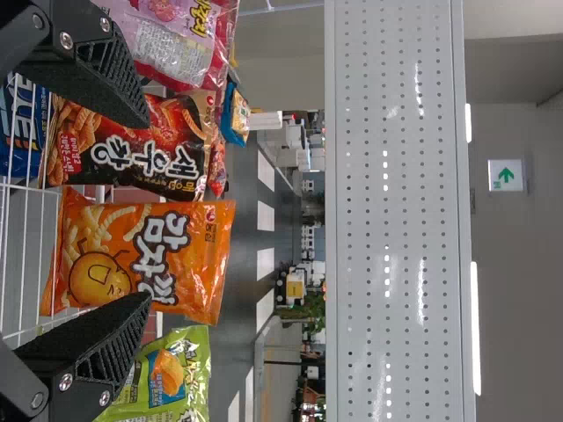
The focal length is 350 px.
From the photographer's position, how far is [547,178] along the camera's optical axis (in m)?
2.21

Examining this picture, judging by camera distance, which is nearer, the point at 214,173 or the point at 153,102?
the point at 153,102

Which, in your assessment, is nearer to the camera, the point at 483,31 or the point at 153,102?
the point at 153,102

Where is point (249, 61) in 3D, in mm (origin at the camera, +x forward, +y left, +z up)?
(1791, 187, 769)

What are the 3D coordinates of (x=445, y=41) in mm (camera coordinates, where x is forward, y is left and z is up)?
(475, -221, 232)

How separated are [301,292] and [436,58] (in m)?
7.79

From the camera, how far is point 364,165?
1.564ft

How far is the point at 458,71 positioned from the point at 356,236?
0.27 meters

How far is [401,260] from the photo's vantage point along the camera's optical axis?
46.0 centimetres

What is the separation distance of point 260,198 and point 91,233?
6.07 metres

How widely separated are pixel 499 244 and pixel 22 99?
8.949ft

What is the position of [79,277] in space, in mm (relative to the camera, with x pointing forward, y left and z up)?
(424, 254, -85)

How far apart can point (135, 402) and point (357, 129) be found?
1.476 ft

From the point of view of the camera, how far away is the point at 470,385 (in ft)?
1.46

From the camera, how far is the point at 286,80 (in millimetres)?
2018

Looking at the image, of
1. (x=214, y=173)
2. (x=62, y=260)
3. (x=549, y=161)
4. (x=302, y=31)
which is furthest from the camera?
(x=549, y=161)

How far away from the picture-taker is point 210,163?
1.39 metres

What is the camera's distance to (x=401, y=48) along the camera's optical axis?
0.48m

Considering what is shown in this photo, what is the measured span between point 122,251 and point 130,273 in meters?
0.03

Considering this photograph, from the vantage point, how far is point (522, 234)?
2335 mm

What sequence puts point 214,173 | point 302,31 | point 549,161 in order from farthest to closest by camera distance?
point 549,161, point 302,31, point 214,173

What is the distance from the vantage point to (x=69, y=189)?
45.6cm

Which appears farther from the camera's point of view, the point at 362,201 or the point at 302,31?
the point at 302,31
